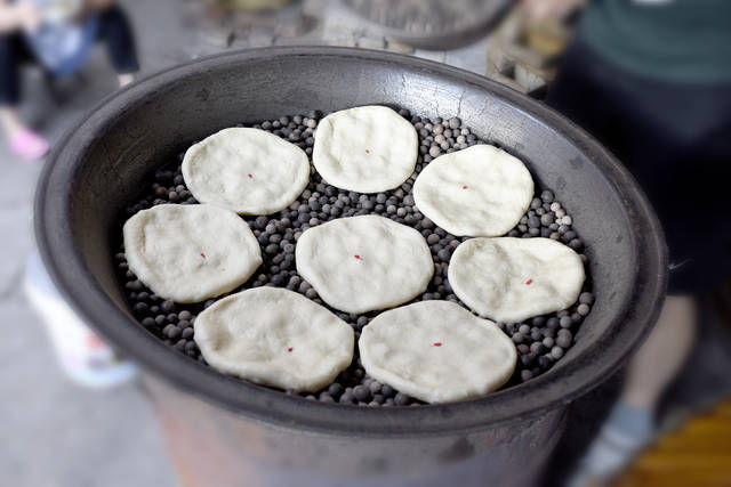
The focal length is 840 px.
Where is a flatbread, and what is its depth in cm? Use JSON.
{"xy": [274, 339], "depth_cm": 79.2}
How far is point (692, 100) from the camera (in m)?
1.026
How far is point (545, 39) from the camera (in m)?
1.123
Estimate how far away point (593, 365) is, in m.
0.696
